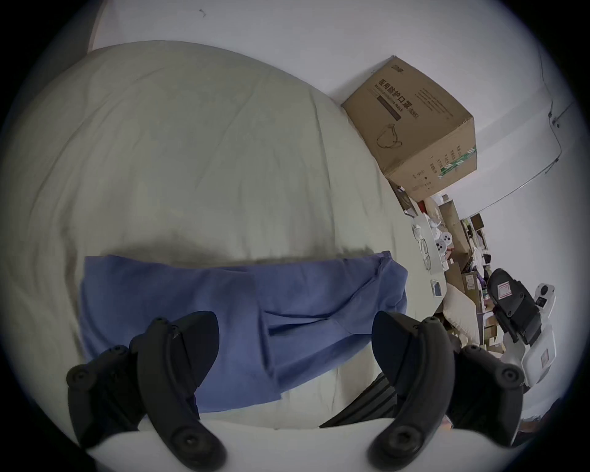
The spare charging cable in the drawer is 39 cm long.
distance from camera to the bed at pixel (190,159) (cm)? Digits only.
18.7
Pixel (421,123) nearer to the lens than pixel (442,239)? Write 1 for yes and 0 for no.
1
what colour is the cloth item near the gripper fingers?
It's a muted blue.
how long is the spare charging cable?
39 cm
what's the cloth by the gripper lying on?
It's lying on a large surface covered with a pale sheet.
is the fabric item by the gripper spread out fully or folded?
It's folded into a long strip.
